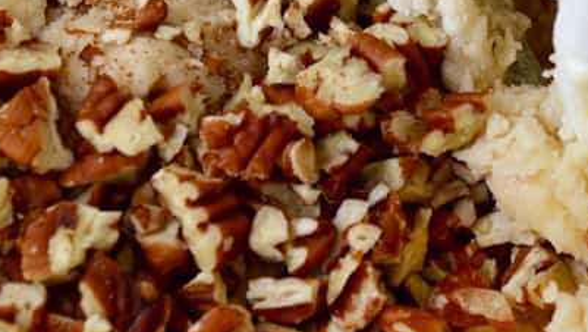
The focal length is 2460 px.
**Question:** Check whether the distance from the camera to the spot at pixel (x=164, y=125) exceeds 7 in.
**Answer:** Yes

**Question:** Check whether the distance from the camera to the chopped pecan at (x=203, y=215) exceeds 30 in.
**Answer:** No

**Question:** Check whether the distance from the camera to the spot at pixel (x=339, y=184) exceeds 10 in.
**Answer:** Yes

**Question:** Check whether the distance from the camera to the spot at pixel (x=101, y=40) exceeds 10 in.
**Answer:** Yes

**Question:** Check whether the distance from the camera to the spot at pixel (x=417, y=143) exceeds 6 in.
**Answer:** Yes

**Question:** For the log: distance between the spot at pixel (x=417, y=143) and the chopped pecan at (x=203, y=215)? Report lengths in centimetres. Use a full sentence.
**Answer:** A straight line from the spot at pixel (x=417, y=143) to the chopped pecan at (x=203, y=215) would be 3.1 cm long.

